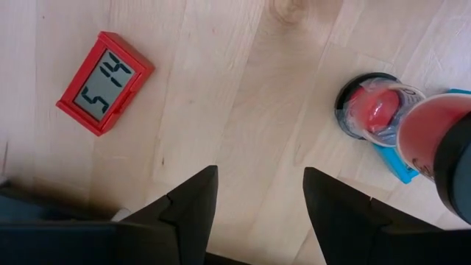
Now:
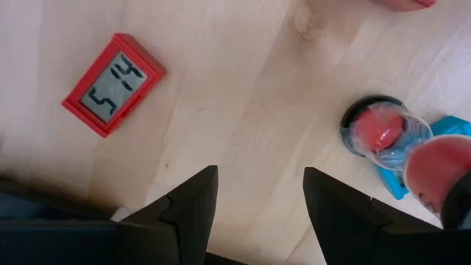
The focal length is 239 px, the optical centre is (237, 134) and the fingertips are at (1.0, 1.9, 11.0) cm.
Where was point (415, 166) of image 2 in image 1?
[406, 132]
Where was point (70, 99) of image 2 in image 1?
[64, 100]
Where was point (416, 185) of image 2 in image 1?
[409, 152]
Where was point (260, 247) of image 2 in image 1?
[265, 246]
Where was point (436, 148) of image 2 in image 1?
[427, 110]
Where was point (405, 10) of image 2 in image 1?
out of view
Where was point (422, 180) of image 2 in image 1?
[414, 144]
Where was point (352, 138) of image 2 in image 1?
[346, 119]
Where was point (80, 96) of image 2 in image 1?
[73, 96]
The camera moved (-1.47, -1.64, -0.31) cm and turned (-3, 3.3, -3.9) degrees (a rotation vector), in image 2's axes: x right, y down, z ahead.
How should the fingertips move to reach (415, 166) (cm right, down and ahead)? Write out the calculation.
Same point in image 1: (406, 132)
Lens distortion: small
With the camera's turn undone = (406, 132) rotated by (3, -3.3, 3.9) degrees = (386, 130)
Disparity in y = 130 − 166 = -36 px
Pixels from centre = 130 − 134 = -4 px
Depth = (focal length × move down − pixels from centre × move ahead) / disparity = (239 × (-1.64) − (-4) × (-0.31)) / (-36) = (-391.96 − 1.24) / (-36) = -393.2 / (-36) = 10.9 cm
Right of the camera = (x − centre x) × depth / focal length = (415 − 237) × 10.9 / 239 = 8.1 cm
Down from the camera = (y − centre y) × depth / focal length = (166 − 134) × 10.9 / 239 = 1.5 cm
From the fingertips = (right, down, depth) − fingertips = (8.1, 1.5, 10.9) − (1.0, 1.9, 11.0) = (7.1, -0.4, -0.1) cm
Is that point where the fingertips would close? no
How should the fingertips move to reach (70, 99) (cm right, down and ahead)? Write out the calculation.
Same point in image 1: (64, 100)
Lens distortion: small
With the camera's turn undone = (64, 100) rotated by (3, -3.3, 3.9) degrees = (43, 72)
Disparity in x = 43 − 70 = -27 px
Pixels from centre = 43 − 237 = -194 px
Depth = (focal length × move right − pixels from centre × move ahead) / disparity = (239 × (-1.47) − (-194) × (-0.31)) / (-27) = (-351.33 − 60.14) / (-27) = -411.47 / (-27) = 15.2 cm
Right of the camera ≈ -10.8 cm
Down from the camera ≈ -2.3 cm
From the fingertips = (right, down, depth) − fingertips = (-10.8, -2.3, 15.2) − (1.0, 1.9, 11.0) = (-11.8, -4.2, 4.2) cm
Is that point where the fingertips would close? no
